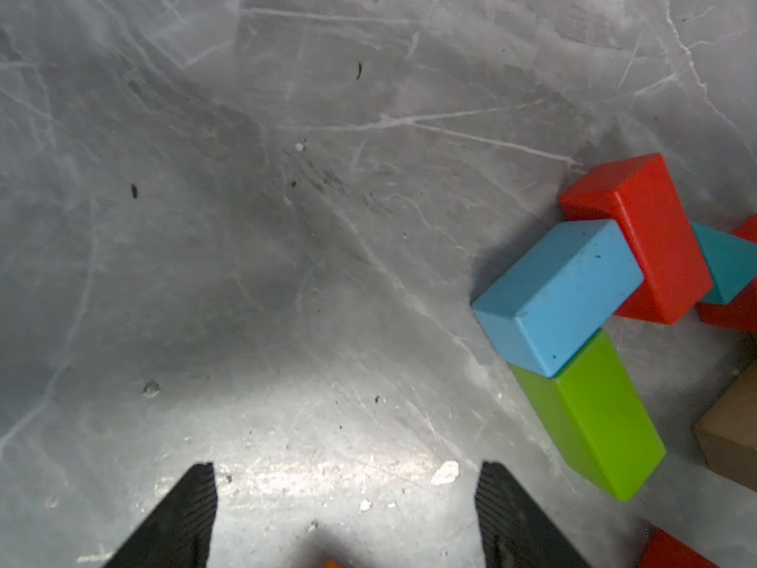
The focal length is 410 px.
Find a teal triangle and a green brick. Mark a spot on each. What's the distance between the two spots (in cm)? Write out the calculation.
Teal triangle: at (735, 257), depth ≈ 17.6 cm
Green brick: at (588, 406), depth ≈ 15.6 cm
Gap across the image ≈ 9.1 cm
Depth gap = 17.6 - 15.6 = 2.0 cm
Distance = √(gap across the image² + depth gap²) = √(9.1² + 2.0²) = 9.3 cm
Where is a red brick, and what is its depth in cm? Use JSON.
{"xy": [625, 191], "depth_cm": 15.9}
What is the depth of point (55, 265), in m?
0.13
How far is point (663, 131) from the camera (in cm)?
20.2
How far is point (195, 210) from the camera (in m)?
0.14
